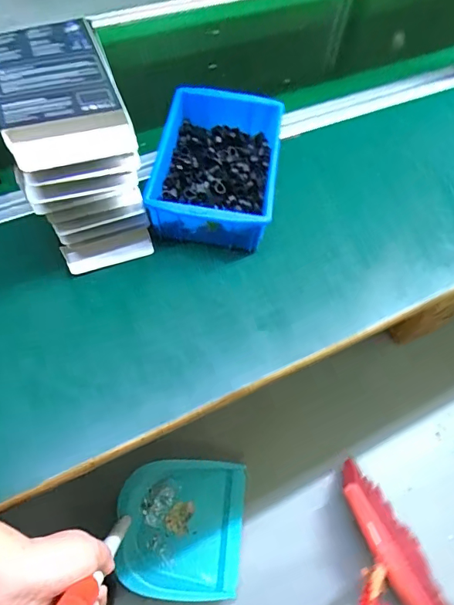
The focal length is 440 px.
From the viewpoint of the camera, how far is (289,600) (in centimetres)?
99.6

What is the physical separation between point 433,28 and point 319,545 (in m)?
1.26

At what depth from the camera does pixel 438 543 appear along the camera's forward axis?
103.9 cm

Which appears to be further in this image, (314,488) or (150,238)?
(314,488)

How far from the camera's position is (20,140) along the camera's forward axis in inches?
13.68

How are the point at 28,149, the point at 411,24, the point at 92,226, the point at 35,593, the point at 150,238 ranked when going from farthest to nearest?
the point at 411,24, the point at 150,238, the point at 92,226, the point at 28,149, the point at 35,593

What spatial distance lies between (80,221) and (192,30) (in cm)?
56.6

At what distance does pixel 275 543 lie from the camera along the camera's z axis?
41.30 inches

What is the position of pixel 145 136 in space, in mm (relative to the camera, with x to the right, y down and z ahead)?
(-108, -219, 579)

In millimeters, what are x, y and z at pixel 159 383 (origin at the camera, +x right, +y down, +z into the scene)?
(-66, 79, 426)

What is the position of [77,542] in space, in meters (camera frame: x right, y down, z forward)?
(-0.124, 0.200, 0.363)

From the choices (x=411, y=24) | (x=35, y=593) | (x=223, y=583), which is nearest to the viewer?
(x=35, y=593)

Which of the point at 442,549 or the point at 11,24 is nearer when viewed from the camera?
the point at 11,24

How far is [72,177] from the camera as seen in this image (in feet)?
1.16

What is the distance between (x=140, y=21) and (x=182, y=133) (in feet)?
1.05

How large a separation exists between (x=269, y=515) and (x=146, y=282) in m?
0.83

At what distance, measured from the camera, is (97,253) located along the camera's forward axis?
1.580 ft

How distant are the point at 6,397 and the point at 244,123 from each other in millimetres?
424

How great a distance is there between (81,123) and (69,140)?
0.02 meters

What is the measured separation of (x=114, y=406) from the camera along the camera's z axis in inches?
16.18

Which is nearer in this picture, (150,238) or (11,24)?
(11,24)

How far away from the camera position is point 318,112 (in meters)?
0.66

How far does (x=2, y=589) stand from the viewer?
300 mm
